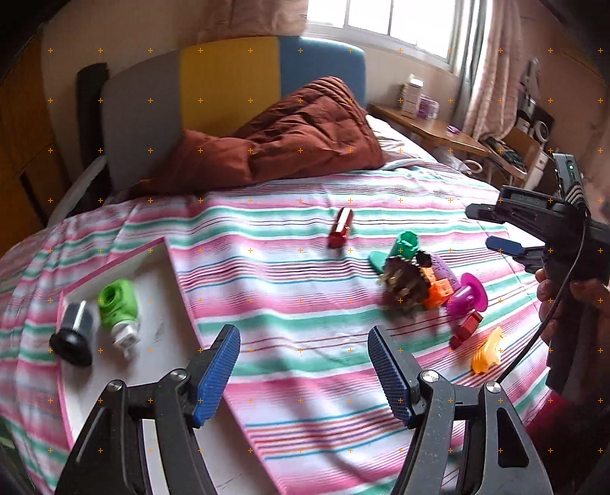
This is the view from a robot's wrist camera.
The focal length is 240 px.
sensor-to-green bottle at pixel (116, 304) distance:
7.1 inches
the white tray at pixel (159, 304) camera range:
8.9 inches
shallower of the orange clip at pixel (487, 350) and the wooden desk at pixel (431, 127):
the orange clip
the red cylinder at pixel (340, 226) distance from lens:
11.9 inches
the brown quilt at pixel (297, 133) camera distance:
15.8 inches
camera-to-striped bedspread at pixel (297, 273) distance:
10.7 inches
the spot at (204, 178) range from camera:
13.7 inches
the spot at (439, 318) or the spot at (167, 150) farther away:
the spot at (167, 150)
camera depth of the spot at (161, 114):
24.6 inches
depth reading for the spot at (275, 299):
9.6 inches
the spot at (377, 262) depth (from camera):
11.5 inches
